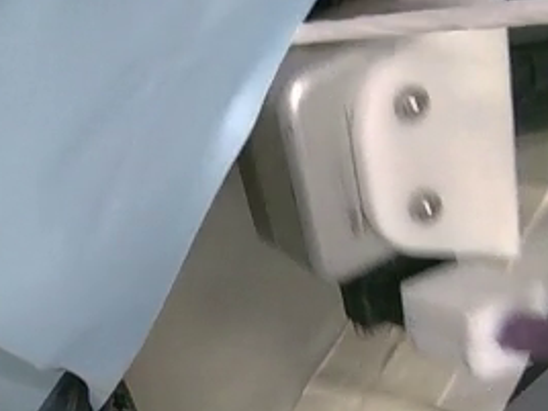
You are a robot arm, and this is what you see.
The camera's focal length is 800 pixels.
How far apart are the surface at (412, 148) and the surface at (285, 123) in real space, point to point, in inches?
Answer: 0.9 in
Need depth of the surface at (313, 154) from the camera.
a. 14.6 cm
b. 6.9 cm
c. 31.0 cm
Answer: a.
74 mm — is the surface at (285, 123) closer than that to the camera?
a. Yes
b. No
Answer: b.
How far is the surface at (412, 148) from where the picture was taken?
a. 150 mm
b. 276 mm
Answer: a.
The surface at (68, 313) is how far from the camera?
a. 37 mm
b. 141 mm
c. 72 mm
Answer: b.
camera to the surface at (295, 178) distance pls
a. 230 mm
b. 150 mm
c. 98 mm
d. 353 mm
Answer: b.
